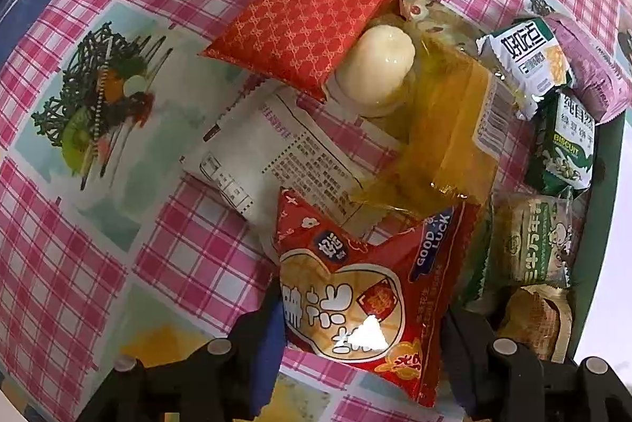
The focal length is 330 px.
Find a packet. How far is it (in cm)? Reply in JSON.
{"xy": [360, 305], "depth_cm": 9.5}
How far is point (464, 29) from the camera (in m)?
0.194
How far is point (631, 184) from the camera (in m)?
0.220
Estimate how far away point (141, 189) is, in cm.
13.5
